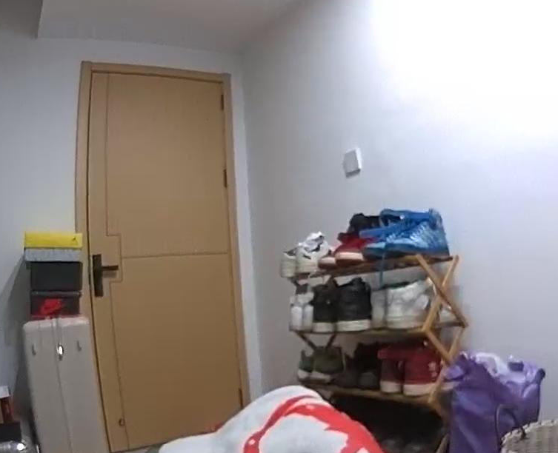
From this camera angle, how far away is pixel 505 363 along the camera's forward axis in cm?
96.2

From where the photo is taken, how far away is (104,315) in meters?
2.019

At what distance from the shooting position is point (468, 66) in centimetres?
131.9

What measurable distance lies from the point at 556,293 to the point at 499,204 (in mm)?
308

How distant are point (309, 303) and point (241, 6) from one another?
62.77 inches

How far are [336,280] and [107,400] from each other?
4.187ft

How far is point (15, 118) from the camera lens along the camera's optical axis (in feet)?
6.403

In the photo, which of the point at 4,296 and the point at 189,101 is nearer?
the point at 4,296

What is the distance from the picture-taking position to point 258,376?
7.742 ft

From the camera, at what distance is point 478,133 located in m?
1.291

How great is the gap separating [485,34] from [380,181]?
67.5 cm

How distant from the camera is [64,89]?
2100mm

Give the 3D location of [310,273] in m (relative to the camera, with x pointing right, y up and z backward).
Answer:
(0.105, -0.158, -1.539)

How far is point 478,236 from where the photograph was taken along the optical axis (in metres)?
1.279

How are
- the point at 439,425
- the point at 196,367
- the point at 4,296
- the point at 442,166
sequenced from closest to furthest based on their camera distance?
the point at 439,425, the point at 442,166, the point at 4,296, the point at 196,367

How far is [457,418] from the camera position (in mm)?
981

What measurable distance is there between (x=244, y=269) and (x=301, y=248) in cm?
88.7

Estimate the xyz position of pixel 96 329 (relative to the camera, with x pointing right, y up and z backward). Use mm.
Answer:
(-859, -452, -1989)

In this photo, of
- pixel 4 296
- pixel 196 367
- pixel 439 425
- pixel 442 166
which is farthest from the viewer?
pixel 196 367

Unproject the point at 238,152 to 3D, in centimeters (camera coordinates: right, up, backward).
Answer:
(-22.7, 42.6, -256.3)

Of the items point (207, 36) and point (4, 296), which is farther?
point (207, 36)

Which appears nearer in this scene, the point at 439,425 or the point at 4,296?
the point at 439,425

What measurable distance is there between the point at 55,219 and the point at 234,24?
4.514 ft
